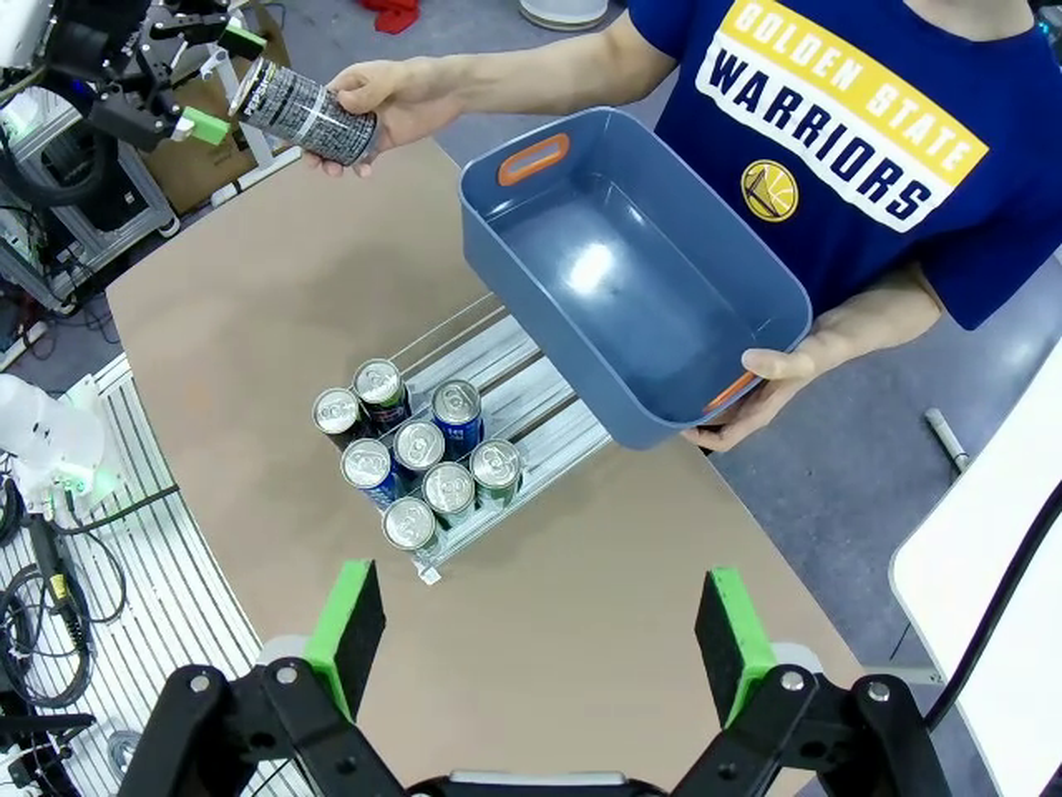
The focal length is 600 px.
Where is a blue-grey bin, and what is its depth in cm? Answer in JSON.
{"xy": [618, 258], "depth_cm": 56.3}
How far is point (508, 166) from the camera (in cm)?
50.7
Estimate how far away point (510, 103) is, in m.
0.555
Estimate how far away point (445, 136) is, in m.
1.984
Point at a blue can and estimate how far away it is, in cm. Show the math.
Pixel: (455, 402)
Endpoints: (435, 421), (481, 417)
Size in the image = sqrt((481 - 435)^2 + (421 - 417)^2) = 46 px
Real size: about 4.8 cm
Distance = focal length * real size / size in the image = 600 * 4.8 / 46 = 62.6 cm
